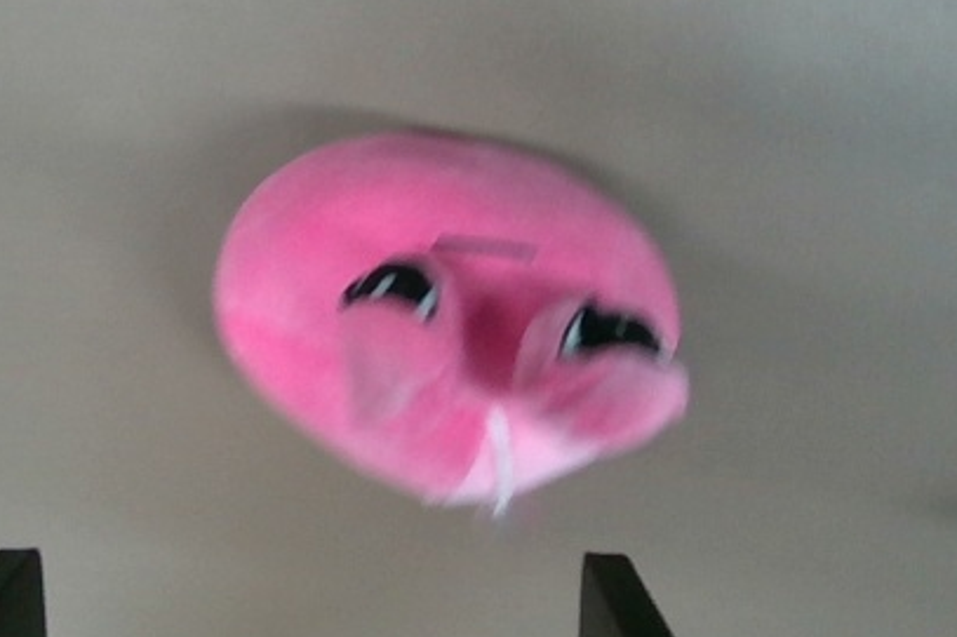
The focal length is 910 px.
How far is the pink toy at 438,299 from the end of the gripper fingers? approx. 131 mm
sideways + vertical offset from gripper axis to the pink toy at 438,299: 31 mm to the right, then 40 mm up
